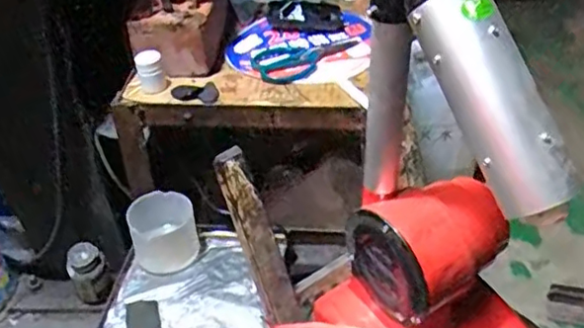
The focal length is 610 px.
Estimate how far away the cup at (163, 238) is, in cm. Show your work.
Endpoints: (161, 190), (161, 275)
Physical size ≈ 12.0 cm
Size in pixels = 275 - 190 = 85 px
Distance = focal length · physical size / size in pixels = 610 · 12.0 / 85 = 86.1 cm
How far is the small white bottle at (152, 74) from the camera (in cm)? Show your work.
Endpoints: (145, 49), (157, 93)
Physical size ≈ 6.1 cm
Size in pixels = √((157 - 145)² + (93 - 49)²) = 46 px
Distance = focal length · physical size / size in pixels = 610 · 6.1 / 46 = 80.9 cm
